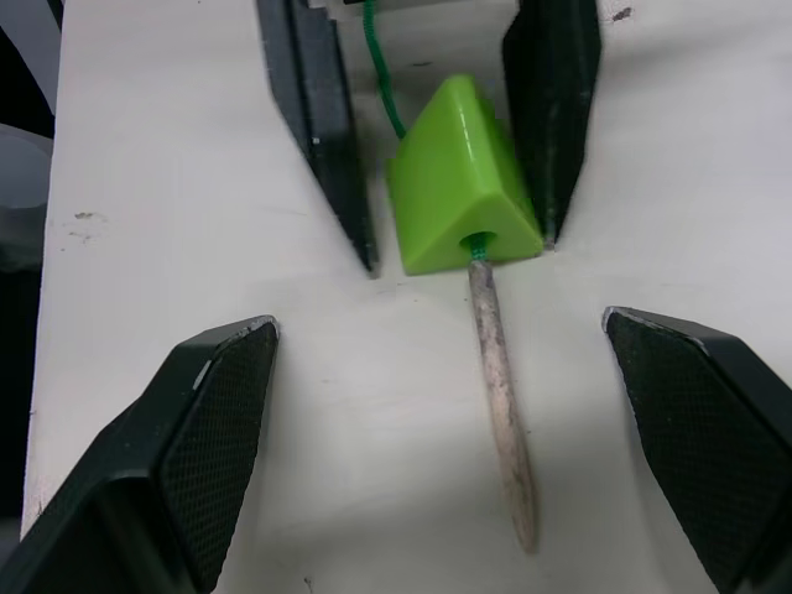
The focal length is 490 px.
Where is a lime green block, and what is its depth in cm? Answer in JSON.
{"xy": [454, 180], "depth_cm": 9.0}
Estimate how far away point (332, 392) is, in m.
0.100
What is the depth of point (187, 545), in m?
0.062
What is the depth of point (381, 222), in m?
0.113
